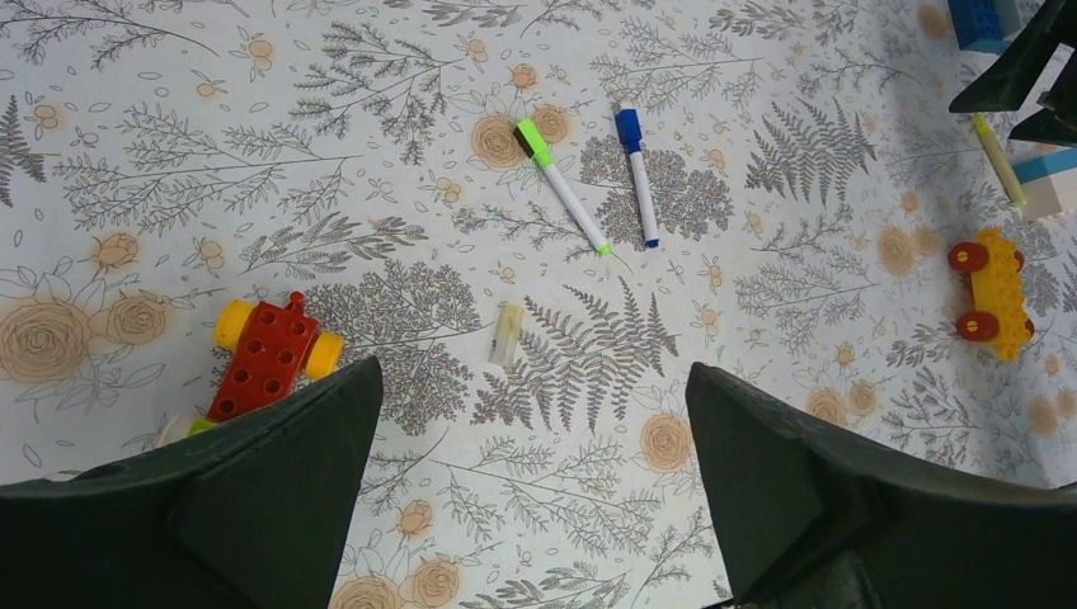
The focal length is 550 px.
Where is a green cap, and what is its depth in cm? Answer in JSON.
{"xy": [525, 132], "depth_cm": 36.9}
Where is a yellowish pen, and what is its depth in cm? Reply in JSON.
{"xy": [996, 155], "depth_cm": 54.2}
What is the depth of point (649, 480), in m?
0.37
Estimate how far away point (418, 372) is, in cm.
33.4
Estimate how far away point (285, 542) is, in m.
0.09
